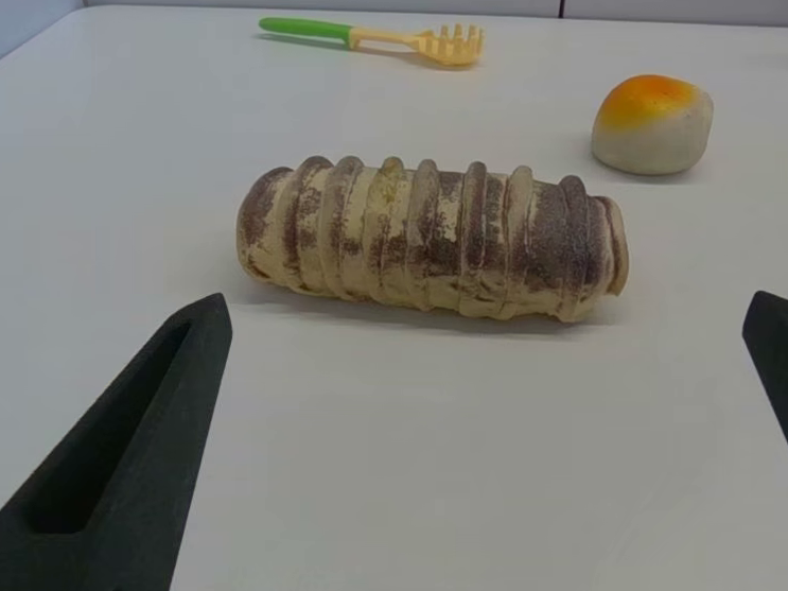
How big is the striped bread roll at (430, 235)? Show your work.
Physical span ≈ 16.0 cm
Endpoints: (237, 217), (628, 254)
Span in the image = sqrt((628 - 237)^2 + (254 - 217)^2) = 393 px
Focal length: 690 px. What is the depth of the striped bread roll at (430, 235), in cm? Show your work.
Depth = focal length * physical span / span in the image = 690 * 16.0 / 393 = 28.1 cm
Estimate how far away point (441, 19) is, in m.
0.621
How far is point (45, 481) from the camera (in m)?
0.081
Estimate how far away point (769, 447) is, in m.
0.245
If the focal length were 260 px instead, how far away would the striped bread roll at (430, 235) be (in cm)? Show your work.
Depth = focal length * physical span / span in the image = 260 * 16.0 / 393 = 10.6 cm
